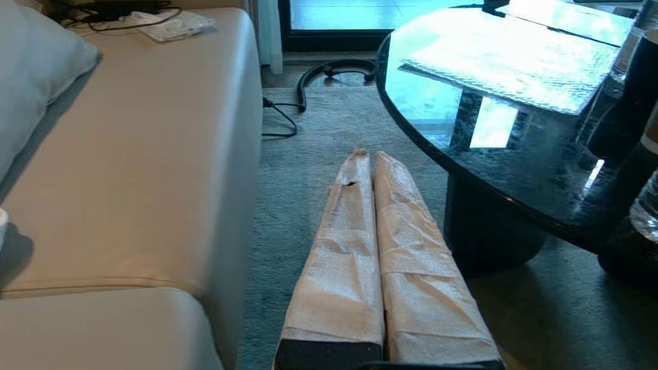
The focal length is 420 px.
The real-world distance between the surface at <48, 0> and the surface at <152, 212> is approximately 27 in.
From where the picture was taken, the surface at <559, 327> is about 32 in away.
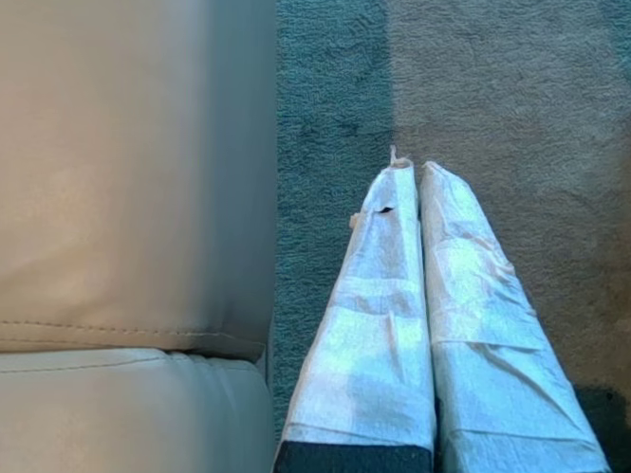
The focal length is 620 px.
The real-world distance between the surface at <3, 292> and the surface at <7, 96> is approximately 3 in.
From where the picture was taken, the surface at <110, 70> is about 11 in away.
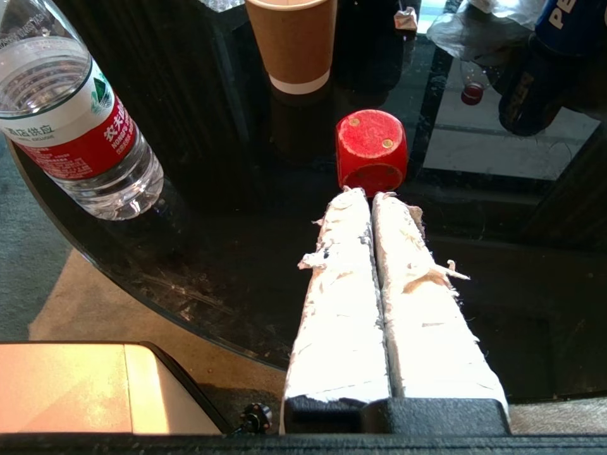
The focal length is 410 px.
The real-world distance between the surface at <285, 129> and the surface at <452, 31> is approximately 8 in.
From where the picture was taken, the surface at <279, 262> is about 12 in away.
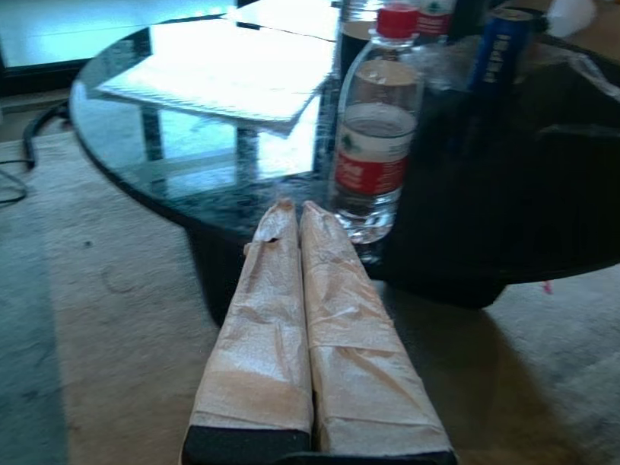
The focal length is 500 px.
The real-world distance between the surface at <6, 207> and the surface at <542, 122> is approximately 46 in.
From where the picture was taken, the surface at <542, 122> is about 29 in away.
